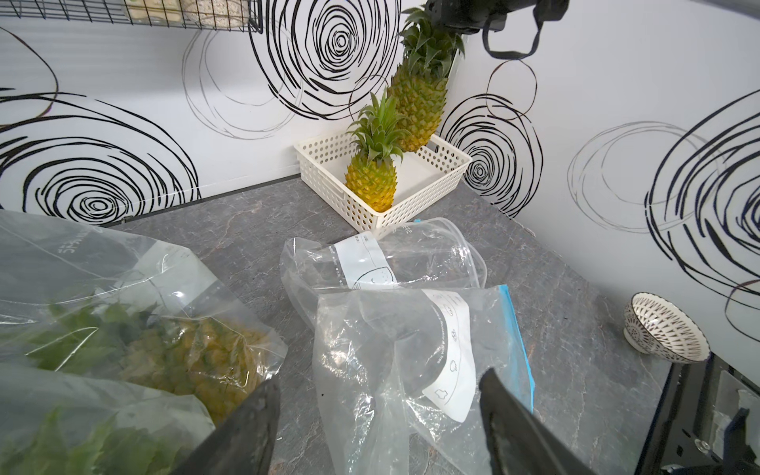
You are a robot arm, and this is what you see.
Is the bag at pixel (378, 390) less than 8cm from the gripper's fingertips?
Answer: No
Moving forward 70cm along where it's aimed, does the hand stay short of the white label at pixel (368, 272)?
Answer: No
The white label at pixel (368, 272) is on the left or the right of the end effector?
Answer: Left
